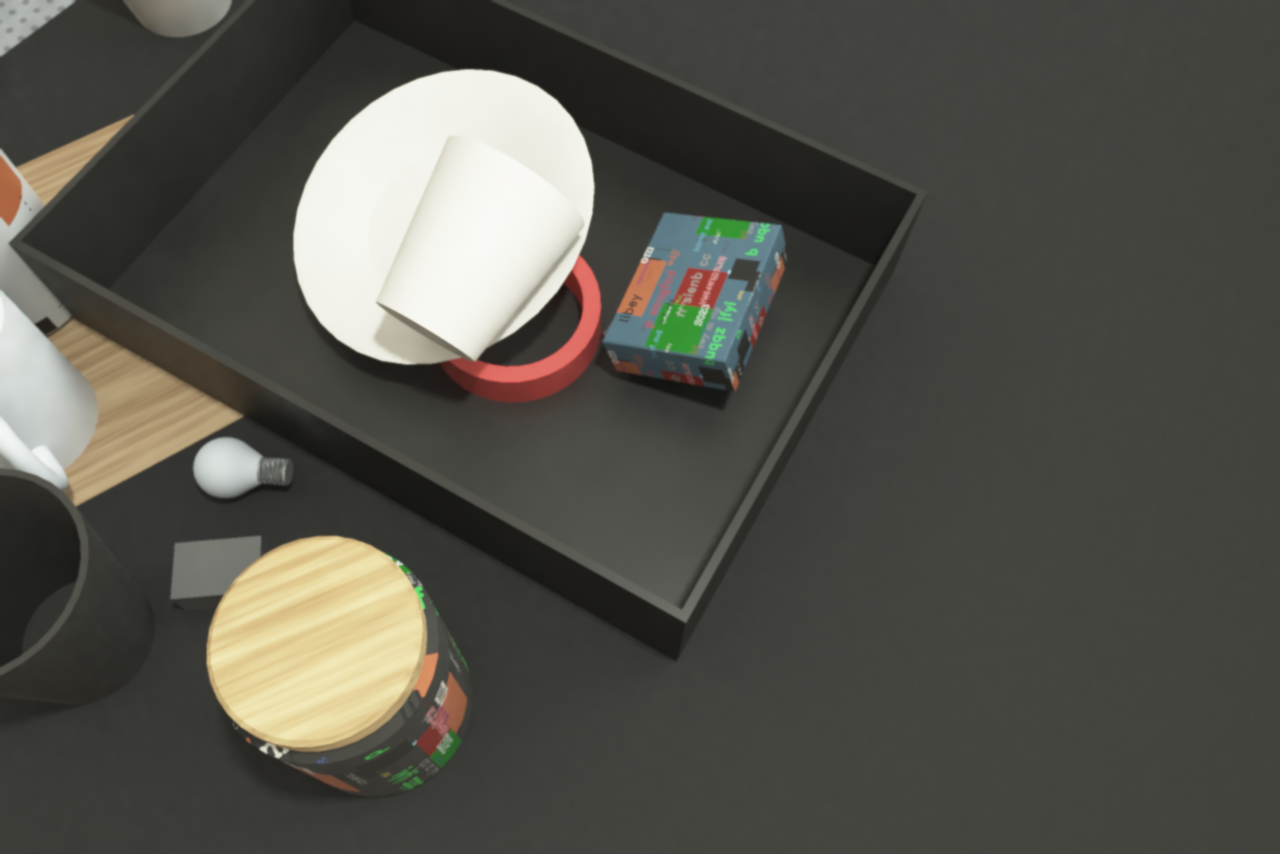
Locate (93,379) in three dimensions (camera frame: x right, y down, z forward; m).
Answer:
(-0.295, -0.026, 0.590)

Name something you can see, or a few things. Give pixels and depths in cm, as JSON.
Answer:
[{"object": "block", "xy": [211, 568], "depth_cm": 52.7}, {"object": "bulb", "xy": [237, 468], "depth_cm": 54.2}]

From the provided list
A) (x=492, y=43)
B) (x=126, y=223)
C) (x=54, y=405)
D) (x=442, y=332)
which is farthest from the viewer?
(x=492, y=43)

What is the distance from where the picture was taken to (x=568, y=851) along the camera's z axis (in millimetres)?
496

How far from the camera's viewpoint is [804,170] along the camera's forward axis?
591 millimetres

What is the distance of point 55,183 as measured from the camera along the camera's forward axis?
643mm

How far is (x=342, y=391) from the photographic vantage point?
58.7 cm

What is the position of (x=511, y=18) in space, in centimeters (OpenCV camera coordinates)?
(-7.2, -23.0, 61.3)

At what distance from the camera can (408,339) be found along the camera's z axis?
0.562 metres

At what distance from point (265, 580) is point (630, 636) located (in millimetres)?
194

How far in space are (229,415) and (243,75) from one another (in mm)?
201

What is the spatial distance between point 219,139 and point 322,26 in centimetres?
10.0

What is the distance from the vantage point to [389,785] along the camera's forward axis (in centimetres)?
47.5

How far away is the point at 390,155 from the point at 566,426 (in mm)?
182

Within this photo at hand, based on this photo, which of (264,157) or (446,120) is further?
(264,157)

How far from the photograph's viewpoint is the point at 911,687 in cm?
53.1

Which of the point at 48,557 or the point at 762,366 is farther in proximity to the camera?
the point at 762,366

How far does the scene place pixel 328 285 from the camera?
58.4 cm
